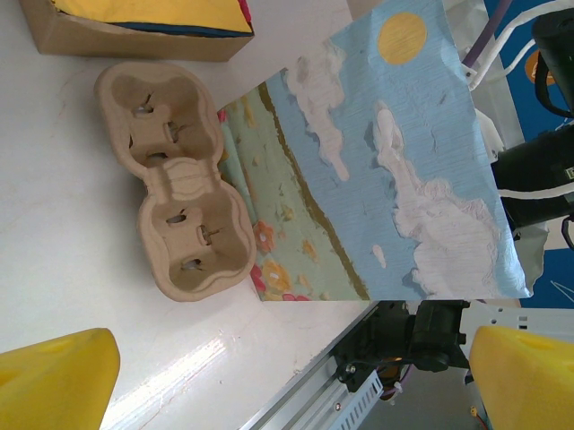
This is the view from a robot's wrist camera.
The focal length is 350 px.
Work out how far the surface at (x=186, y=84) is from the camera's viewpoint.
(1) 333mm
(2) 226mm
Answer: 1
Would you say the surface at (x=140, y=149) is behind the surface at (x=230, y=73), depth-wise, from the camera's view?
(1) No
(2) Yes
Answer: 1
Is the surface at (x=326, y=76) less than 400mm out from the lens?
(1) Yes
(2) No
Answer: 1
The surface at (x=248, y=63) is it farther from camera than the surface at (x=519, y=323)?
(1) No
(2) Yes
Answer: 2
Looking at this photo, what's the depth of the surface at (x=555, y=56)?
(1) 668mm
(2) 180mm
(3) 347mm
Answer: 2
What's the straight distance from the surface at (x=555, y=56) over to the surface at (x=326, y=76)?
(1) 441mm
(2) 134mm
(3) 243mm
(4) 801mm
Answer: 2
